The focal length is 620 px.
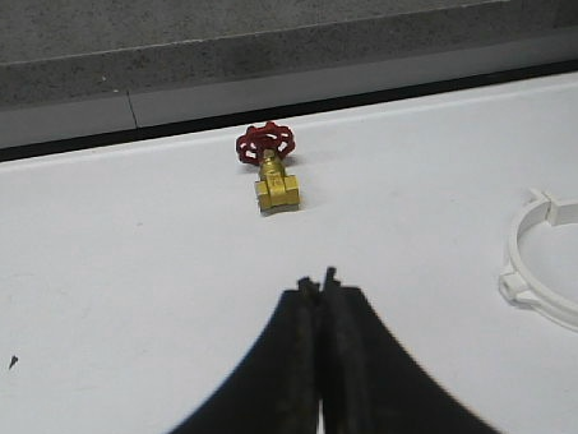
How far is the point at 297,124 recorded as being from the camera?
61.1 centimetres

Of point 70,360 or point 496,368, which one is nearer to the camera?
point 496,368

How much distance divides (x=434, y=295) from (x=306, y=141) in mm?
212

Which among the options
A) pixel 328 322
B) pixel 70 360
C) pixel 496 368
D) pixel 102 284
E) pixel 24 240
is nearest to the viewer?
pixel 328 322

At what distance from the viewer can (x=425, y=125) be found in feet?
1.950

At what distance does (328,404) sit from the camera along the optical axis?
0.111 metres

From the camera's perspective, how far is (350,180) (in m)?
0.544

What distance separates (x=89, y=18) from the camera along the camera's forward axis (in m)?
0.586

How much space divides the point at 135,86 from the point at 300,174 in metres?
0.168

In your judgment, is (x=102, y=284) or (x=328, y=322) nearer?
(x=328, y=322)

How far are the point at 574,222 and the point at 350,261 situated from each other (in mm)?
183

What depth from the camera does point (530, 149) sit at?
55.6cm

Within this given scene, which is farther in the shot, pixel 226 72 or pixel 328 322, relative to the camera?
pixel 226 72

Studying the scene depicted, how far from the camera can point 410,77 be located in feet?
2.037

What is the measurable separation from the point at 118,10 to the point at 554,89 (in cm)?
43.8

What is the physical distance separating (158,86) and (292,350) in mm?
508

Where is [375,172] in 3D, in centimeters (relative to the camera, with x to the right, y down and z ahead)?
(7.7, -3.9, 55.0)

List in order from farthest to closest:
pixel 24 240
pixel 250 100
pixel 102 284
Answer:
pixel 250 100
pixel 24 240
pixel 102 284

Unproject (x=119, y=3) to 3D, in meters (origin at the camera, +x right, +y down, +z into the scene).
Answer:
(-0.164, -0.207, 0.608)

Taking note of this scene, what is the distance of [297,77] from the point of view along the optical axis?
0.595 m

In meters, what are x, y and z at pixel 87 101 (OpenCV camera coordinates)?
(-0.182, -0.105, 0.573)

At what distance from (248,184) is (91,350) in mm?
192

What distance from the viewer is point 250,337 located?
43.3cm
